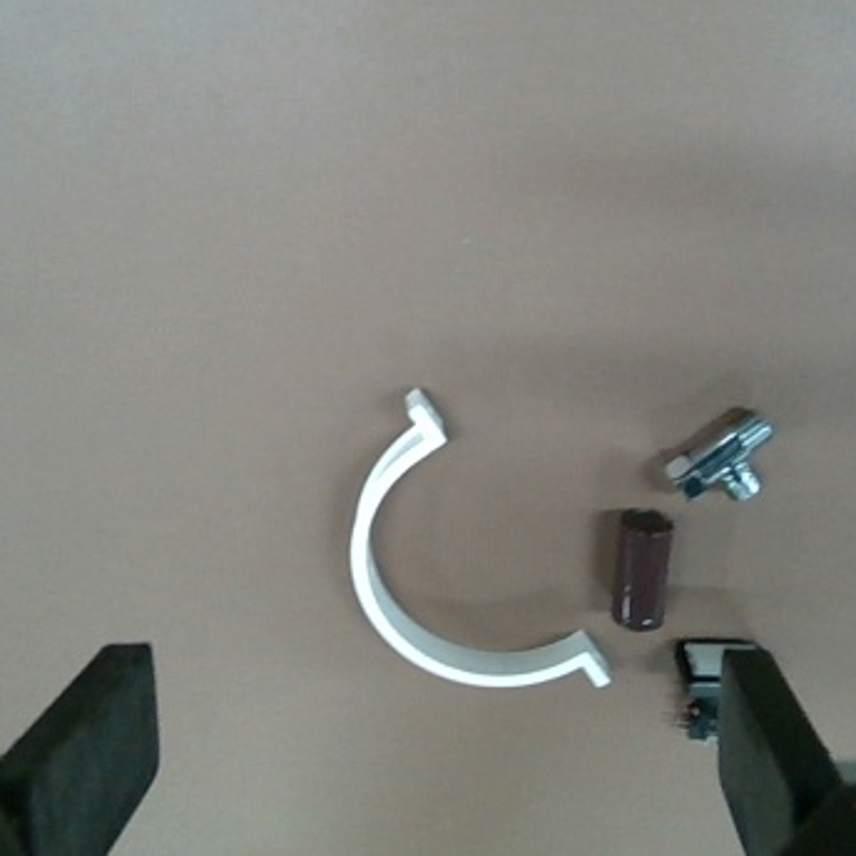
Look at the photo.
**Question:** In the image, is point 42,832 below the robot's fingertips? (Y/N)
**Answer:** Y.

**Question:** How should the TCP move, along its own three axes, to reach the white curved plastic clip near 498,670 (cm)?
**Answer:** 1.0 cm right, 15.8 cm down and 36.7 cm forward.

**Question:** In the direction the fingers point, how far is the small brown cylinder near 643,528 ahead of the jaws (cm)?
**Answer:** 35.0 cm.

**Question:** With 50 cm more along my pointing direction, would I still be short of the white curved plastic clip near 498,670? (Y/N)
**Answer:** N.

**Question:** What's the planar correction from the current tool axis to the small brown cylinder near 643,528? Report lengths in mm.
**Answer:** 88 mm right and 71 mm down.

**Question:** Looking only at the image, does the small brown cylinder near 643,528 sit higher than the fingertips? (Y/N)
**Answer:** Y.

